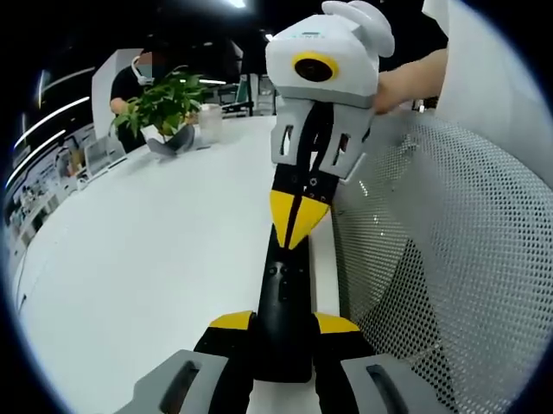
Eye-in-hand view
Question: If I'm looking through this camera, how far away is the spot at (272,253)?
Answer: That's 152 millimeters.

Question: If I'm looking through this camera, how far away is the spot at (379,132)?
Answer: That's 208 millimeters.

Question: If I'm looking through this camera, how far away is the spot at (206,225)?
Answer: That's 212 millimeters.

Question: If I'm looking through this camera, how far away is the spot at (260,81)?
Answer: That's 4661 millimeters.

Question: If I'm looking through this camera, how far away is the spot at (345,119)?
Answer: That's 114 millimeters.

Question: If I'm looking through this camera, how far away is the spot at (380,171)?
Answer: That's 196 millimeters.

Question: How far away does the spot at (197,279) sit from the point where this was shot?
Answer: Somewhere near 149 millimeters.

